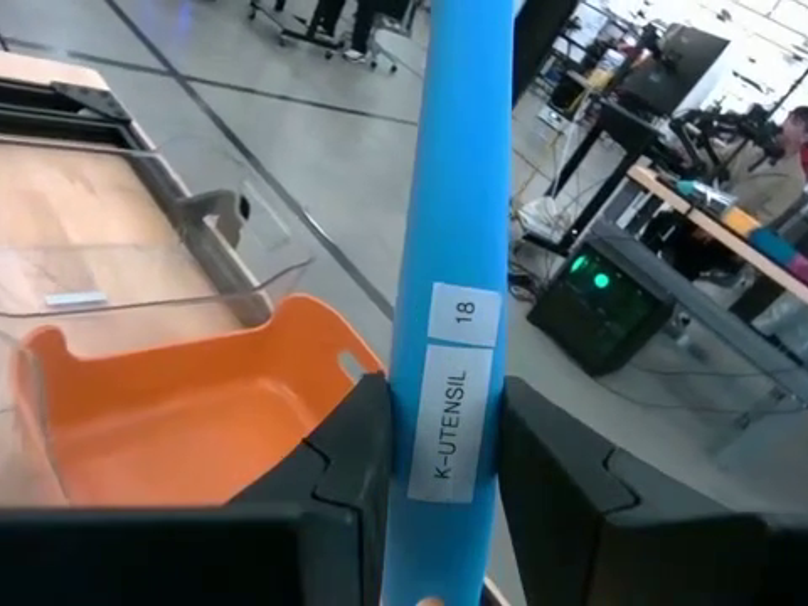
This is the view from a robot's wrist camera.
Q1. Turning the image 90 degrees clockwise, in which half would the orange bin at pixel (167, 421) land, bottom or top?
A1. top

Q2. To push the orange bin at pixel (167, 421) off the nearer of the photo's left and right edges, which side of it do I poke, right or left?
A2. right

